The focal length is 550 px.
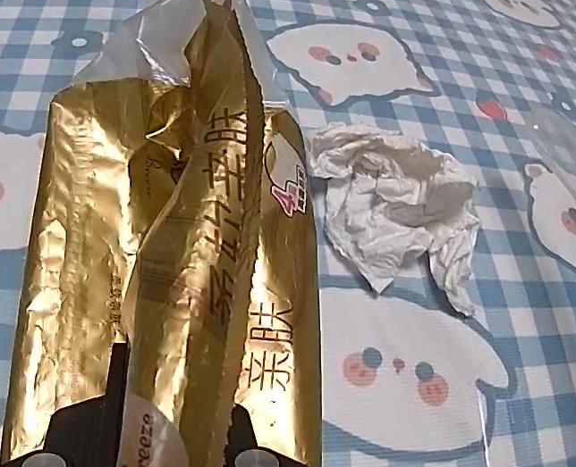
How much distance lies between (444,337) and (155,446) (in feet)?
0.577

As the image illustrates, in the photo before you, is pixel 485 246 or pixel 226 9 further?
pixel 485 246

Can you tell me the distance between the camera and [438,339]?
0.735ft

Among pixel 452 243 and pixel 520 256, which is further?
pixel 520 256

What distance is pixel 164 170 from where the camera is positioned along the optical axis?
0.147m

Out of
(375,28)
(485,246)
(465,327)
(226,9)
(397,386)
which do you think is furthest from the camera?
(375,28)

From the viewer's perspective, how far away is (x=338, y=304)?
0.222 meters

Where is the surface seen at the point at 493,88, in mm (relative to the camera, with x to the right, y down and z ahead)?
(146, -97, 355)

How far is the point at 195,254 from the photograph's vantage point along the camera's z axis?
0.275 ft

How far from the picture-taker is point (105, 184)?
5.74 inches

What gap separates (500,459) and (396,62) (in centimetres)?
24.5

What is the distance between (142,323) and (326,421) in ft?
0.420

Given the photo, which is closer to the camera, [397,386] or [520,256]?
[397,386]

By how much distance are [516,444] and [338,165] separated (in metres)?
0.145

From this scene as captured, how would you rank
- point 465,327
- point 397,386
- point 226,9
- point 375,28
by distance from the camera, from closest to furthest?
point 226,9, point 397,386, point 465,327, point 375,28

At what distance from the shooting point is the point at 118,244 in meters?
0.138

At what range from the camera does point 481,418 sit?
0.679 feet

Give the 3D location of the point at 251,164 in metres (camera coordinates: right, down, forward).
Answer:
(-0.006, -0.012, 0.096)

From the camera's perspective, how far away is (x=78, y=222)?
13.9 cm

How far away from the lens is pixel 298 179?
0.541 ft

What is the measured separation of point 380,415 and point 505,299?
9.1 cm

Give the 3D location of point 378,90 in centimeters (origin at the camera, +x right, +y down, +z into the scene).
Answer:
(5.6, -8.3, 31.8)
